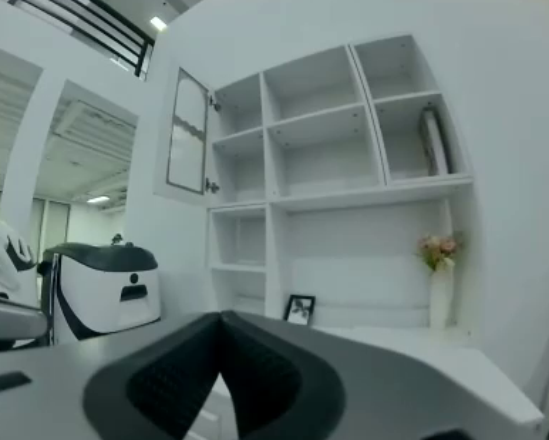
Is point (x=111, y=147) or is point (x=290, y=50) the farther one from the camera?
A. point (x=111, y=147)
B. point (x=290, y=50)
A. point (x=111, y=147)

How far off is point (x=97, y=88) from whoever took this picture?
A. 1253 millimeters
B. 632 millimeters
A. 1253 millimeters

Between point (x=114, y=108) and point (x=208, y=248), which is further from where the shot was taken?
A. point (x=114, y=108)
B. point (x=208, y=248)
A. point (x=114, y=108)

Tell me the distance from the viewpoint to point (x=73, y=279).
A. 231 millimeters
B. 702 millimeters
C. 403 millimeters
B. 702 millimeters

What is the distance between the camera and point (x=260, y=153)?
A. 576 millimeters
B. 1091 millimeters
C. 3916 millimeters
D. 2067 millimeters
B. 1091 millimeters

